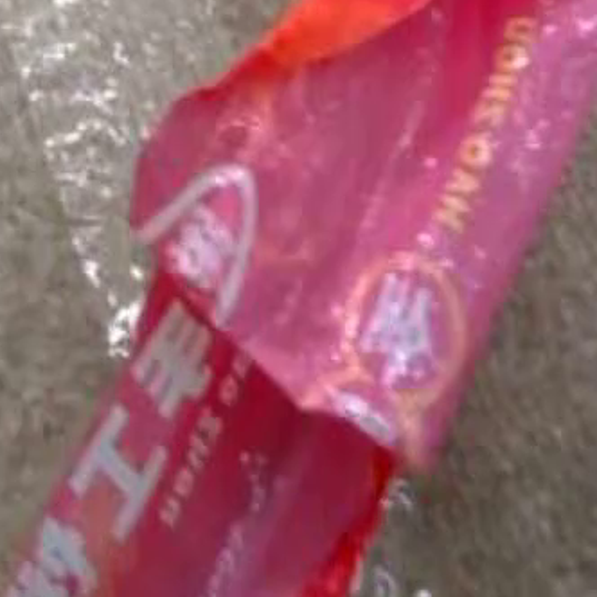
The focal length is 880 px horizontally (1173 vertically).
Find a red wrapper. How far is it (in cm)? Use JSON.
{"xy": [338, 202], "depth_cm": 11.9}
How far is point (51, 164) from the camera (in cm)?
16.5
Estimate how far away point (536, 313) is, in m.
0.163
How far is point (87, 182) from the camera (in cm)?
16.4
